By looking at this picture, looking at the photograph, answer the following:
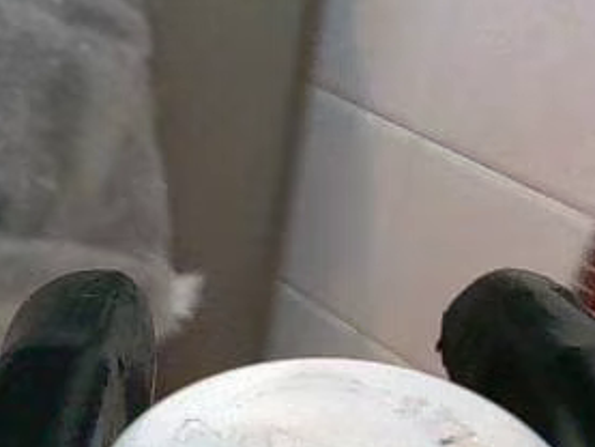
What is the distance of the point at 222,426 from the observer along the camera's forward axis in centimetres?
7.0

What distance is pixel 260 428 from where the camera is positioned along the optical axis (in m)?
0.070

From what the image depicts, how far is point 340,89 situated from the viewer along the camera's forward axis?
2.412ft

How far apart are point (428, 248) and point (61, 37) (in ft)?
1.427

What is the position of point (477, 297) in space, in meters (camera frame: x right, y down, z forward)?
(0.020, 0.009, 0.099)

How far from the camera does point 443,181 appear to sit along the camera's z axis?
707mm

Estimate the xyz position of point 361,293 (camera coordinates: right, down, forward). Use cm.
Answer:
(5.8, 6.6, 80.3)

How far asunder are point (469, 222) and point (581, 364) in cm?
64.0

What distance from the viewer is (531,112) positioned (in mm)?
641

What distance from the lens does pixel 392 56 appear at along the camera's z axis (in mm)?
695

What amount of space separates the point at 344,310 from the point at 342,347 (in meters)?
0.041

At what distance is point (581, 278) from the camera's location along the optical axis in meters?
0.656

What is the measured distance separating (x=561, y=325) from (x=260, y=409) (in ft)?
0.100

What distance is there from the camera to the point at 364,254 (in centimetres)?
78.5

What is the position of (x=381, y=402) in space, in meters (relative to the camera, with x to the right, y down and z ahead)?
(0.007, 0.016, 0.074)

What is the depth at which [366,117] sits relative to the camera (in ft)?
2.398
